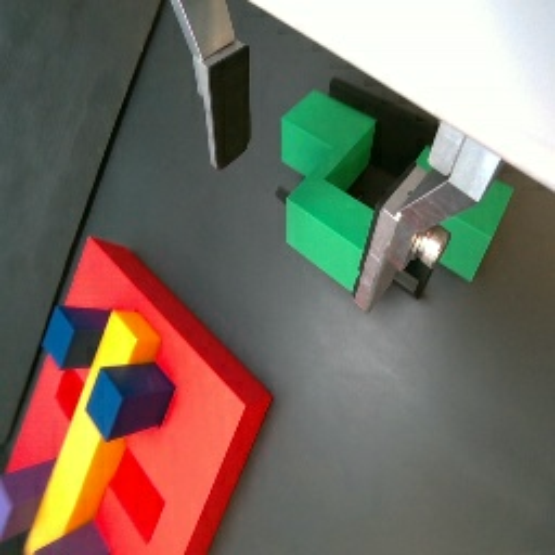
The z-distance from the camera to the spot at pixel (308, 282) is 309 millimetres.
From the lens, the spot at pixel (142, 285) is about 342 millimetres away.
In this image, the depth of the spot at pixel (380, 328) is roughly 279 millimetres.
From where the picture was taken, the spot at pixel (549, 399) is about 227 millimetres away.
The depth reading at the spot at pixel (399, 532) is 258 millimetres.
